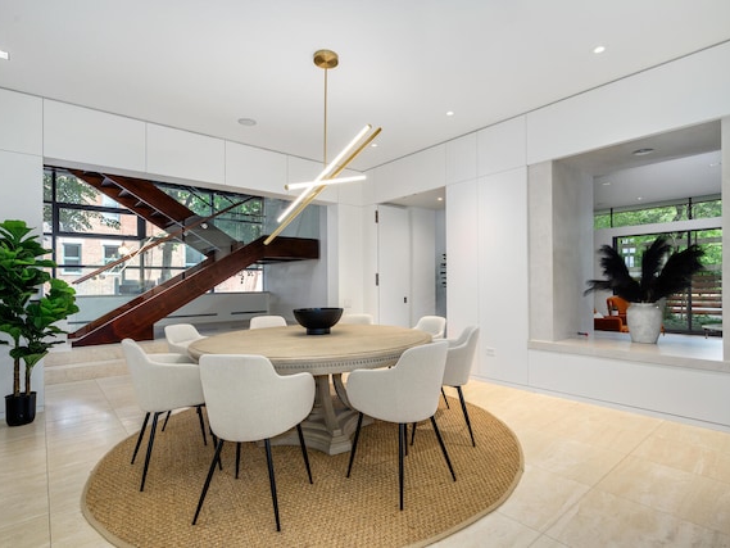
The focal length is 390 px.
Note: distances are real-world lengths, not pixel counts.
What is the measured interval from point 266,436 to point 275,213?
242 inches

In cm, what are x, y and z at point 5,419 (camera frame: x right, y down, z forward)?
(-319, 129, 352)

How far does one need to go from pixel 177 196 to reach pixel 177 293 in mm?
2010

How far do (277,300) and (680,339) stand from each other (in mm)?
7532

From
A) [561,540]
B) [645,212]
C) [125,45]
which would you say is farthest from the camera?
[645,212]

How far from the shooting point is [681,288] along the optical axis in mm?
3600

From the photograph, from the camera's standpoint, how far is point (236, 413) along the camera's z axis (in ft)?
6.29

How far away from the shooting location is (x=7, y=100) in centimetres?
364

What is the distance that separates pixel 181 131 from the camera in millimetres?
4604

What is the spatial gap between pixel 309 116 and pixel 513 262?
2.77 metres

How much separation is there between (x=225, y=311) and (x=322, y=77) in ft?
22.5

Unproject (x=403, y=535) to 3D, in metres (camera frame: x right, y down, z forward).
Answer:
(0.18, 1.22, 1.81)

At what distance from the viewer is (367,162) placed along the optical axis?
586cm

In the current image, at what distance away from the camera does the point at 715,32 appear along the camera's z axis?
9.25 feet

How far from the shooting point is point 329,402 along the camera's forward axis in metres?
2.80

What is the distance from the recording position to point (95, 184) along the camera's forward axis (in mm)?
6816

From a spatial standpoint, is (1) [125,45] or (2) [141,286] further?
(2) [141,286]

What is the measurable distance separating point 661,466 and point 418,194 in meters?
4.01

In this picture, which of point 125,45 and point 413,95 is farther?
point 413,95

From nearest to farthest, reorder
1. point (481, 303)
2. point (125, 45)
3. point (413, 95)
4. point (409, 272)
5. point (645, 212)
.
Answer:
point (125, 45), point (413, 95), point (481, 303), point (409, 272), point (645, 212)

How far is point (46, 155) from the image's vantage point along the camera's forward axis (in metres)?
3.80

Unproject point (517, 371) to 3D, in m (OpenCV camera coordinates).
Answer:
(1.68, 1.07, 4.23)

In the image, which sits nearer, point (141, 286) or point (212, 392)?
point (212, 392)
